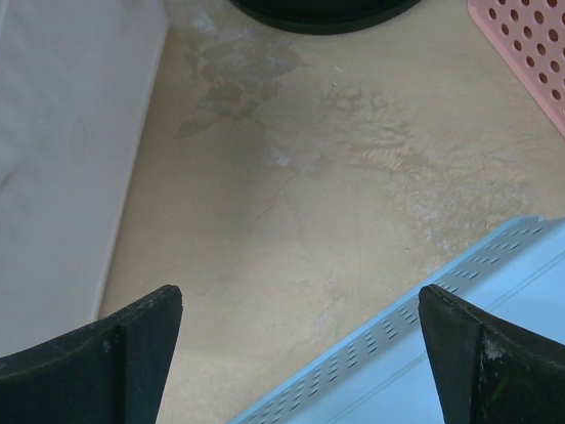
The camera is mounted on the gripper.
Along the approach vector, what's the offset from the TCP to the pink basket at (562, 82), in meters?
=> 0.172
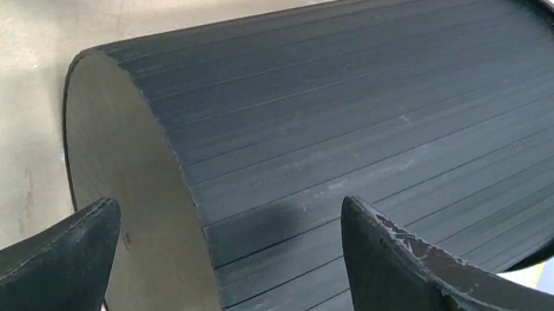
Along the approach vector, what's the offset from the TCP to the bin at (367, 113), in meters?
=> 0.048
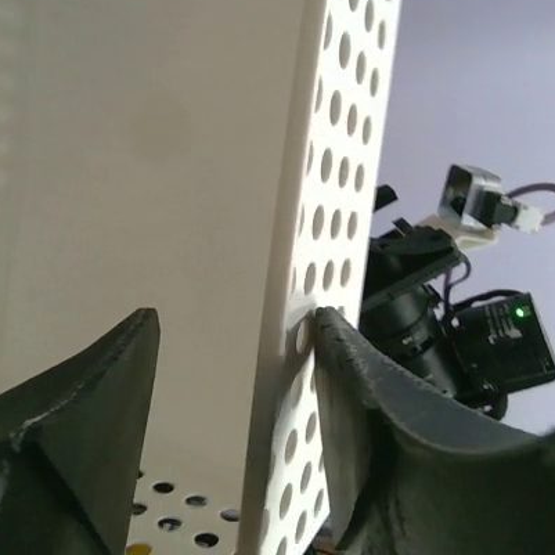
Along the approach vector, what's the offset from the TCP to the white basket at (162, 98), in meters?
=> 0.102
